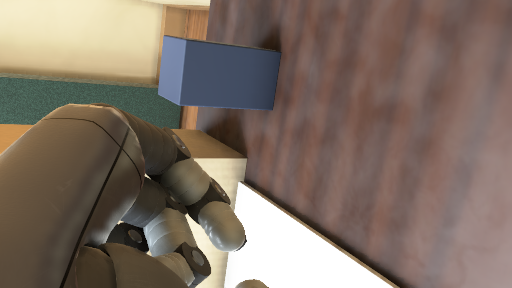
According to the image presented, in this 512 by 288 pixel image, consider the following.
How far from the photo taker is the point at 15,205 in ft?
0.295

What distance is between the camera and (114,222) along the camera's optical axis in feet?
0.381

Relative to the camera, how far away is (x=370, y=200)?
1.423 feet

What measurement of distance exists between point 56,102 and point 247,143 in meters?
2.198

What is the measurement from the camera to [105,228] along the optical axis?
0.107 meters

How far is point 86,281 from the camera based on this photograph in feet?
0.297

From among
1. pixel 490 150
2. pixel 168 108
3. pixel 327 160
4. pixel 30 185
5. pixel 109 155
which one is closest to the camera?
pixel 30 185

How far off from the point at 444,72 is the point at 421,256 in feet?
0.477

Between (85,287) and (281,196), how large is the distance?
0.472 meters

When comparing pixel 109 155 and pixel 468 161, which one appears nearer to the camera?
pixel 109 155

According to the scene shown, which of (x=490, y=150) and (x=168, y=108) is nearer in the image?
(x=490, y=150)

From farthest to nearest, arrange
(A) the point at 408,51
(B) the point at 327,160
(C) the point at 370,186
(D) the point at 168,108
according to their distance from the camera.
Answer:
(D) the point at 168,108, (B) the point at 327,160, (C) the point at 370,186, (A) the point at 408,51

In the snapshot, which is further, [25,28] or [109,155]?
[25,28]

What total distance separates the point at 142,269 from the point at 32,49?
2.808 m

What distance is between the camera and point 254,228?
586 millimetres

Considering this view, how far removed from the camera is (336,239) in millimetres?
473

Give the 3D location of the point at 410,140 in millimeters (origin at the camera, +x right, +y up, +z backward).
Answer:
(126, 3, -395)

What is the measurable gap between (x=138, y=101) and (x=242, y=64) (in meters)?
2.329

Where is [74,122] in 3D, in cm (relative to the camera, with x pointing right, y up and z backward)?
(-4.6, 0.5, -12.2)

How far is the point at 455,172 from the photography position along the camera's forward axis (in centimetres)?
35.8

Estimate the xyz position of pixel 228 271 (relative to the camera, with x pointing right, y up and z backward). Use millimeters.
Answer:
(-37, -170, -643)

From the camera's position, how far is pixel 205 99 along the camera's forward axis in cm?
52.7

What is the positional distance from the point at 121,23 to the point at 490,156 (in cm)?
271.7
